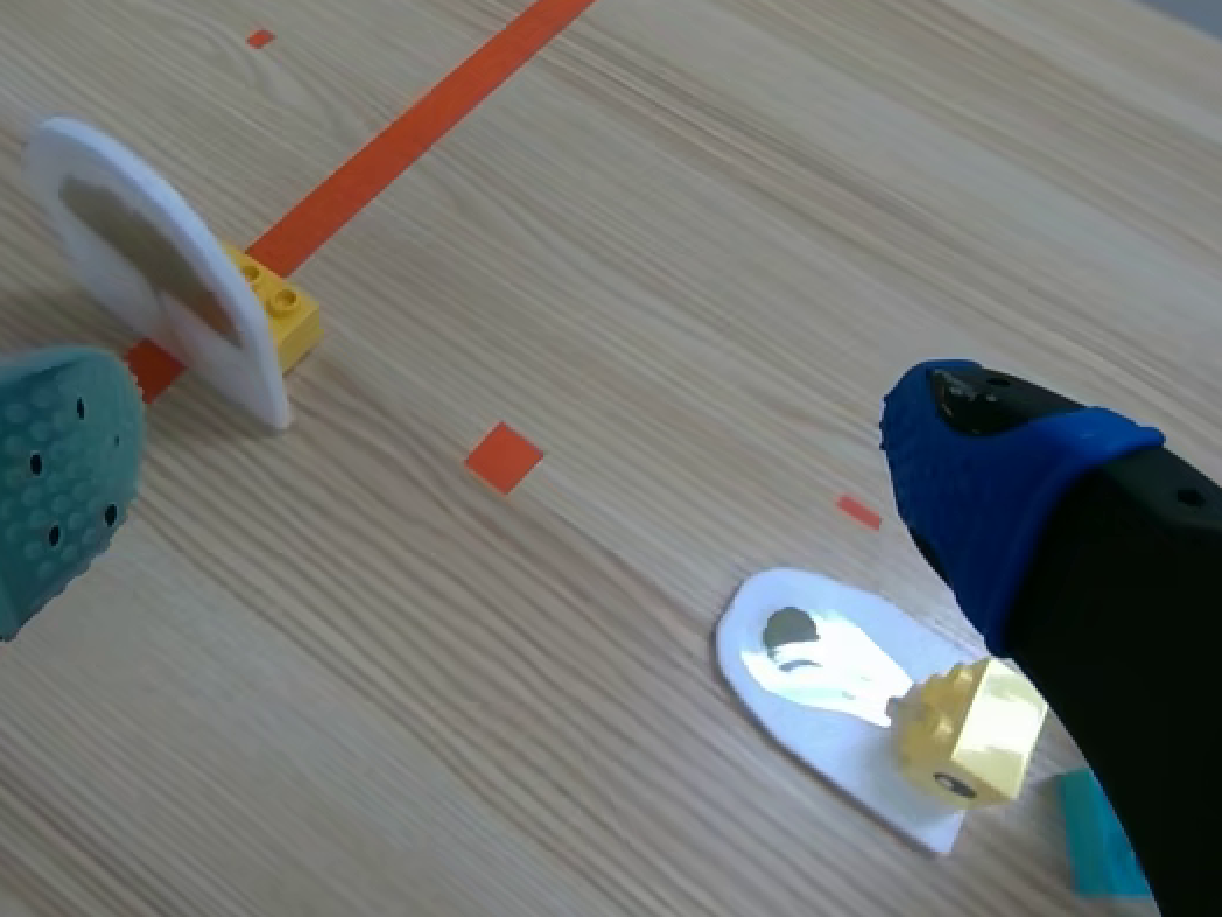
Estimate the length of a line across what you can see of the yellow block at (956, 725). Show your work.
Actual size ≈ 4.3 cm
Endpoints: (893, 704), (1032, 752)
Size in the image = √((1032 − 893)² + (752 − 704)²) = 147 px
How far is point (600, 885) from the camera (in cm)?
24.9
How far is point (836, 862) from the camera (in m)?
0.257
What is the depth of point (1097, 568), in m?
0.080
